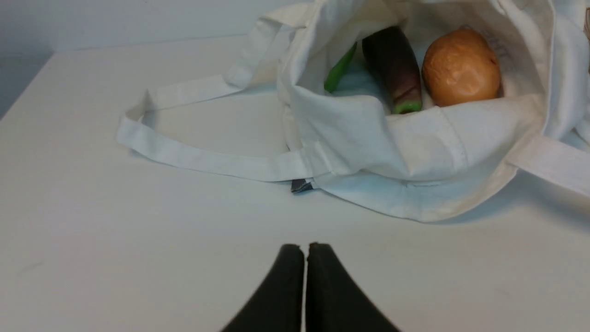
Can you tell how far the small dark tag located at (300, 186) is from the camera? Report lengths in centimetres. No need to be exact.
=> approximately 32 centimetres
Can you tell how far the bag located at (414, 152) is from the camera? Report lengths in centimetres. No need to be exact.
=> approximately 28 centimetres
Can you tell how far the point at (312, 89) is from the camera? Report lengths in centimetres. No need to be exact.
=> approximately 29 centimetres
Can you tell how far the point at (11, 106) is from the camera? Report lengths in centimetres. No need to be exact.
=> approximately 46 centimetres
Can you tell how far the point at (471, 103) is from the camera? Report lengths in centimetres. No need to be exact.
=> approximately 30 centimetres
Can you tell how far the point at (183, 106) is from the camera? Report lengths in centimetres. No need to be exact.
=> approximately 42 centimetres
